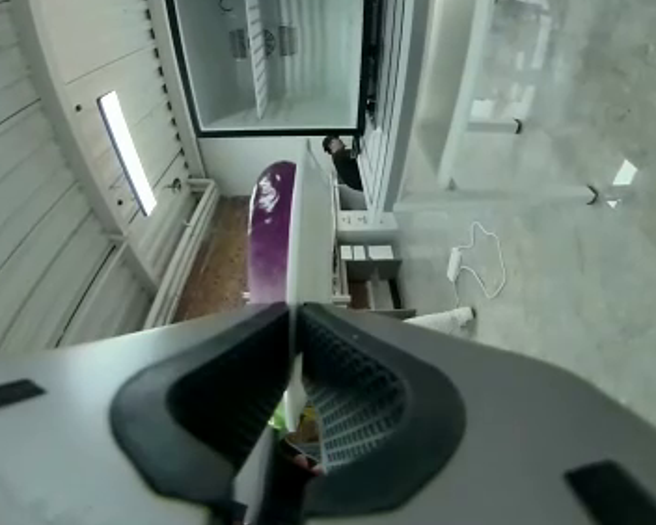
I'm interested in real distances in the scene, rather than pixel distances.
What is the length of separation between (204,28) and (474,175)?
5.202 feet

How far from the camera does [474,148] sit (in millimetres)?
1483

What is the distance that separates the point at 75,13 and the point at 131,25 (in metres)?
0.862

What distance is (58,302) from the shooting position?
1.766 metres

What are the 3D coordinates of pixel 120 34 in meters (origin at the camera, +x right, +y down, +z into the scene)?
(-2.076, -2.099, 1.713)

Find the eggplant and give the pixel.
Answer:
(269, 229)

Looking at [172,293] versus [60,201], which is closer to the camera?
[60,201]

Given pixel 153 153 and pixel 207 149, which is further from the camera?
pixel 207 149

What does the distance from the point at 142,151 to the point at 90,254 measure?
1303 mm

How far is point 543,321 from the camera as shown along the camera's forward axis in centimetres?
110.3

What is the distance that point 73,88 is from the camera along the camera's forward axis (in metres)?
1.430

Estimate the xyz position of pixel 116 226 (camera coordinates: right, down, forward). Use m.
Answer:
(-1.929, -0.222, 2.197)

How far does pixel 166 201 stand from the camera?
3304 mm

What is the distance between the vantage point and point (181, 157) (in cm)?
356.0

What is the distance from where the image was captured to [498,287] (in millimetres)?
1434

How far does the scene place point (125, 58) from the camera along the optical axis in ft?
6.267

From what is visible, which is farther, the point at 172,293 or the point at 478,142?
the point at 172,293

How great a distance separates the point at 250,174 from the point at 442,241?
2970mm
